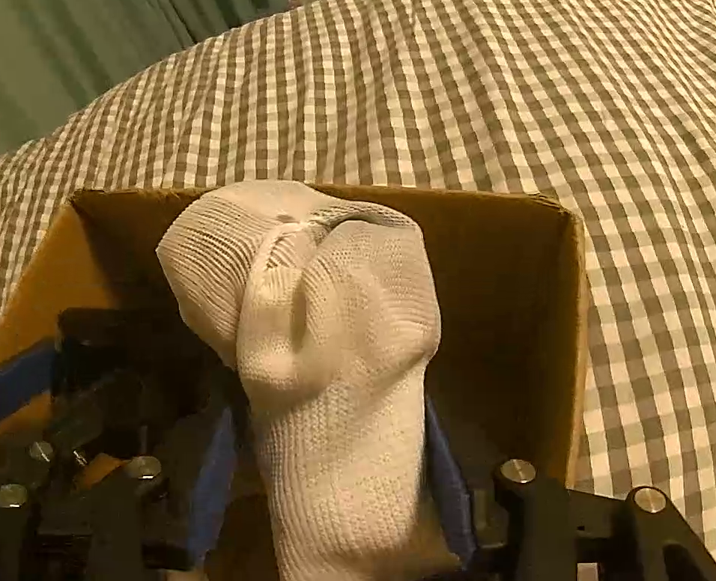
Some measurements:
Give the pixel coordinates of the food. No food in view
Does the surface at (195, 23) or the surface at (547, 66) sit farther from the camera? The surface at (195, 23)
